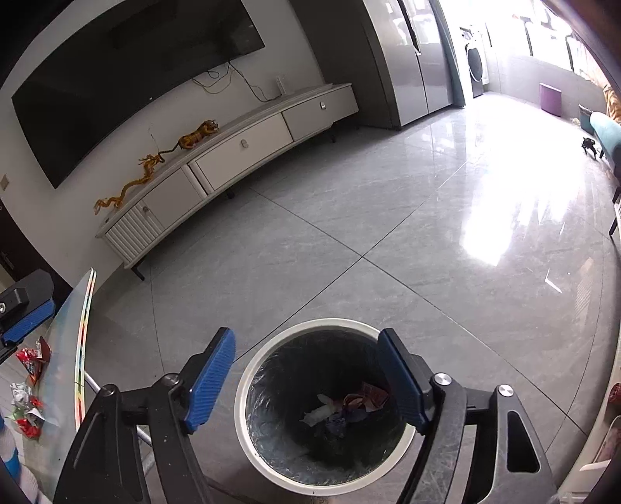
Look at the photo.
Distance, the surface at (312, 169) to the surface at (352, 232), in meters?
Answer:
0.639 meters
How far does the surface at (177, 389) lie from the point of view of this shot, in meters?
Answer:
0.066 meters
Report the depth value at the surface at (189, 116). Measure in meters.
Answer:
1.118 meters
